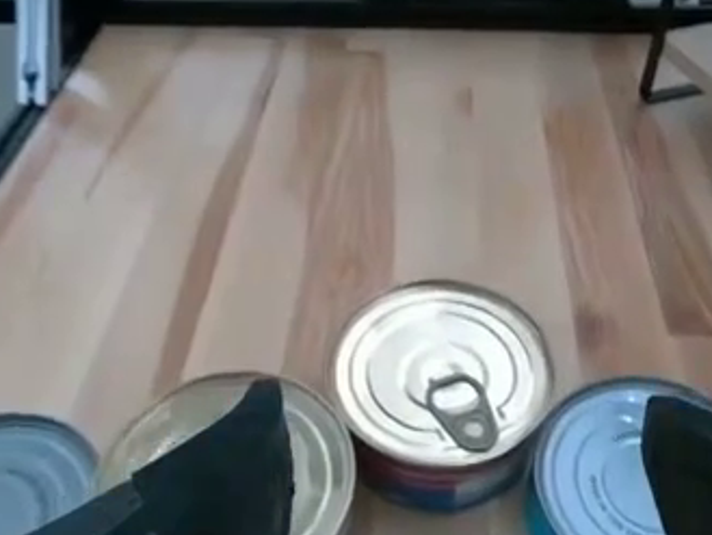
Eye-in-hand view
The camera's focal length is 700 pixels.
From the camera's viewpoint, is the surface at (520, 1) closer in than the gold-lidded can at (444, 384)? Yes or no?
no
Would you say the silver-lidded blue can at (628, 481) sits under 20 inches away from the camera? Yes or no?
yes
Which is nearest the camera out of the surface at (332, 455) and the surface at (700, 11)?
the surface at (332, 455)
